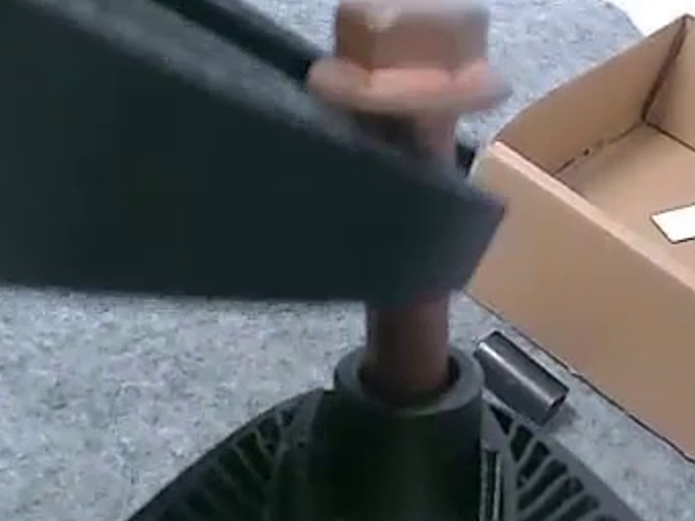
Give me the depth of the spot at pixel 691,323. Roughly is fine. 30 cm from the camera.
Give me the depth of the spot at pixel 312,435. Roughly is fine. 11 cm from the camera.
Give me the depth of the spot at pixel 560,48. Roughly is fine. 50 cm from the camera.
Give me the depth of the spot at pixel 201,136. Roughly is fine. 7 cm from the camera.
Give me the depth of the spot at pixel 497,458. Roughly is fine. 11 cm from the camera.
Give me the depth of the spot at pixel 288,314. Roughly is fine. 34 cm from the camera.
